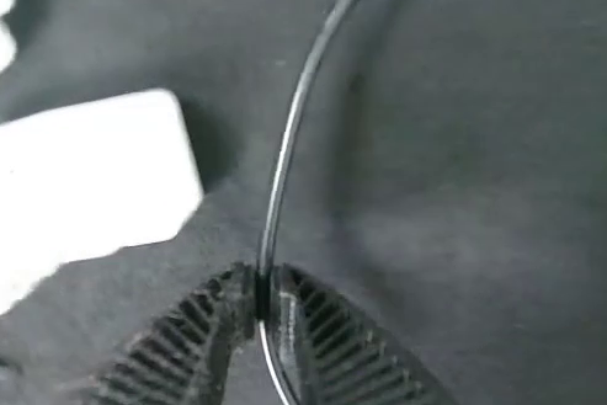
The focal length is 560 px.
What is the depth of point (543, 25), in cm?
12.1
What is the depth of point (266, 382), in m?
0.160
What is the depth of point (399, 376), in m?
0.095
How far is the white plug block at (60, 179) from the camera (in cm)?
12.6
